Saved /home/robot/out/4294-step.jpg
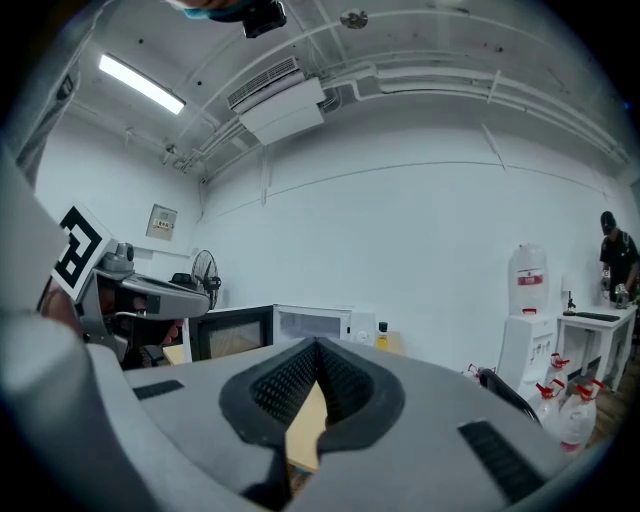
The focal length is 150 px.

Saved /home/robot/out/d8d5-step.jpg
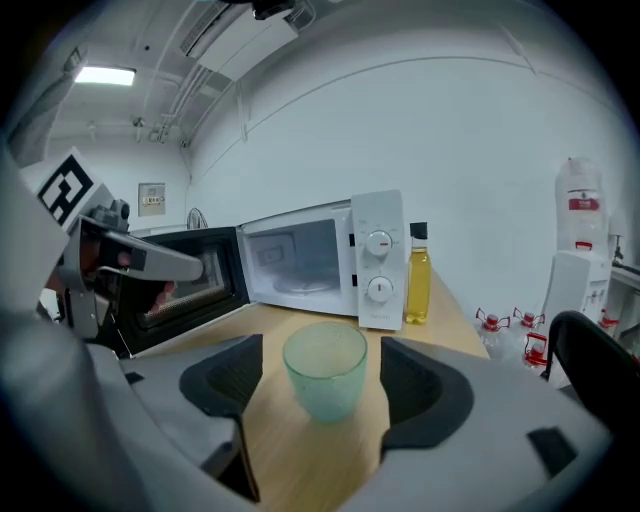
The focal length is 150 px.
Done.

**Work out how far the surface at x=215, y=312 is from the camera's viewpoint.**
The camera is 333 millimetres from the surface at x=215, y=312.

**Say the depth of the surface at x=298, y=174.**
That's 984 millimetres.

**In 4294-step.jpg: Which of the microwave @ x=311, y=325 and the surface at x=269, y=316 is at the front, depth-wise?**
The surface at x=269, y=316 is closer.

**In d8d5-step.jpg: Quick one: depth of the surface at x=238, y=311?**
Maybe 404 millimetres.

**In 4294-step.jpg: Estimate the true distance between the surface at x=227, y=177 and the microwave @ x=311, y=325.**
2612 millimetres

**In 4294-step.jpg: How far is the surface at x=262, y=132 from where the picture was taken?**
It's about 1370 millimetres away.

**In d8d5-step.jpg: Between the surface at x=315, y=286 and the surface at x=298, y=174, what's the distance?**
Looks like 885 millimetres.

